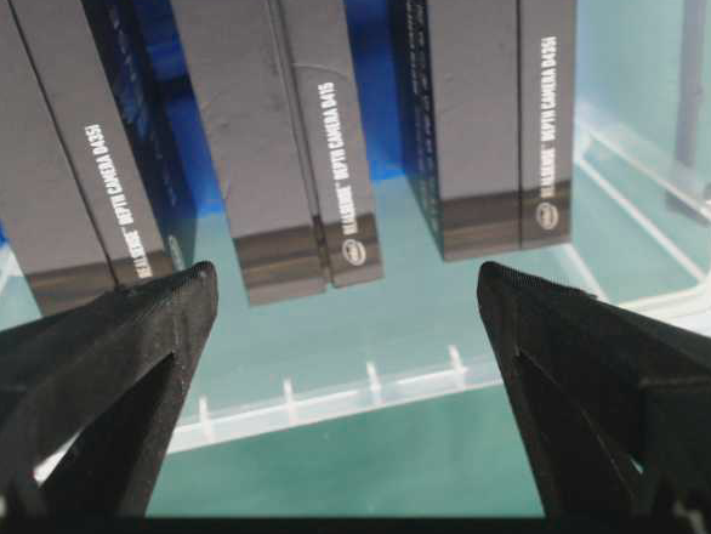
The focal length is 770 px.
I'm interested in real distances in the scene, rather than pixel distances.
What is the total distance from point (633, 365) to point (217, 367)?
213 millimetres

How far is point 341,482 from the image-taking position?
521mm

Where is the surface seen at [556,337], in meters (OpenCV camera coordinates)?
(0.031, 0.011, 0.119)

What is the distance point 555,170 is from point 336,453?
0.278 meters

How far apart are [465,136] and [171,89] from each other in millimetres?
143

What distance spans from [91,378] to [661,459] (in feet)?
0.245

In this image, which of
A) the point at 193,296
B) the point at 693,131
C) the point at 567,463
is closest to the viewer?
the point at 567,463

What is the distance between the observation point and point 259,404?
27.2 cm

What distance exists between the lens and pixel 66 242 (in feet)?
0.922

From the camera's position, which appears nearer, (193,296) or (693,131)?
(193,296)

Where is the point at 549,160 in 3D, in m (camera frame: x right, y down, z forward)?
(0.073, -0.040, 0.294)

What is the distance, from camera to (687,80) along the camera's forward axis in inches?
12.90

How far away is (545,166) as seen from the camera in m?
0.295

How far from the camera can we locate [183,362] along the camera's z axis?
0.494 ft

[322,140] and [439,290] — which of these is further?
[439,290]

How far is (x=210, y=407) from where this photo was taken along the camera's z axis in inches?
10.79

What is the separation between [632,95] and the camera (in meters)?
0.347

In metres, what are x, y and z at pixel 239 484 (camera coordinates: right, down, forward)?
(-0.075, 0.141, 0.508)

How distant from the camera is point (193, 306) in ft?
0.505

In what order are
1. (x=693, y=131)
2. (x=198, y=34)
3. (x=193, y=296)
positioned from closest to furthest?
(x=193, y=296) → (x=198, y=34) → (x=693, y=131)

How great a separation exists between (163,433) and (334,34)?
6.35 inches

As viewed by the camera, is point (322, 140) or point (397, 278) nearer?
point (322, 140)
